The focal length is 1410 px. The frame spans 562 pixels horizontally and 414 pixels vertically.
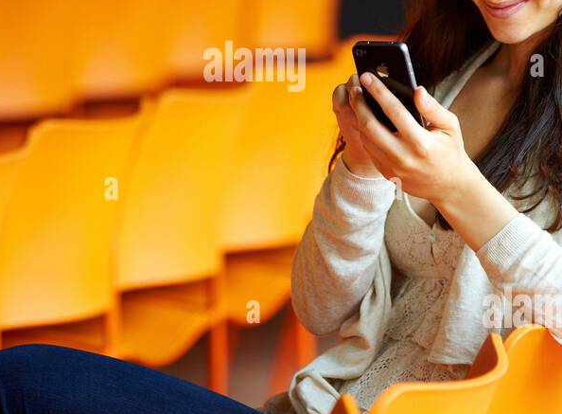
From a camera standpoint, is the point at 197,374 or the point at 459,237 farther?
the point at 197,374

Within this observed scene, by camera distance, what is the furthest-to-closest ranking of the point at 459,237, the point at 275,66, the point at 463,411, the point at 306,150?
the point at 275,66 > the point at 306,150 > the point at 459,237 > the point at 463,411

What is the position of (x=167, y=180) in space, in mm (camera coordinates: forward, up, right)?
(3388, 63, -271)

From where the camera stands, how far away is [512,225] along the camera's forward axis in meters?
1.86

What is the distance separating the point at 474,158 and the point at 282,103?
1.58 meters

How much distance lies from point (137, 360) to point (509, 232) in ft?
5.56

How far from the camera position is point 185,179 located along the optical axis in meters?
3.43

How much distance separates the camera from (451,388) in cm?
164

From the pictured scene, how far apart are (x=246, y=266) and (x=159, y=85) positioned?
7.08 ft

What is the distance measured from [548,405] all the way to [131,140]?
1.54 m

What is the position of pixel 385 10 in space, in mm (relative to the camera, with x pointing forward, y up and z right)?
(7365, 1024, 548)

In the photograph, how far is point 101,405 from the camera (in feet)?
6.47

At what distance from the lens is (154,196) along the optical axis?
3.37 metres

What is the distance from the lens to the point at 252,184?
3.75 meters

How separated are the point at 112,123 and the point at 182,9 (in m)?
3.04

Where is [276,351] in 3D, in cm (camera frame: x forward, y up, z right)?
(425, -43, -1)

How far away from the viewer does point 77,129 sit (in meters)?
3.11

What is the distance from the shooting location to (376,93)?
1.92 metres

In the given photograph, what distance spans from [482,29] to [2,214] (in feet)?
3.96

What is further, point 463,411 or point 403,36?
point 403,36

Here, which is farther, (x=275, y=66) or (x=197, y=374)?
(x=275, y=66)

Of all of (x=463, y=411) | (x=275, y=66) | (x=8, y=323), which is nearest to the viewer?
(x=463, y=411)

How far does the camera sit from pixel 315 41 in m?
6.55
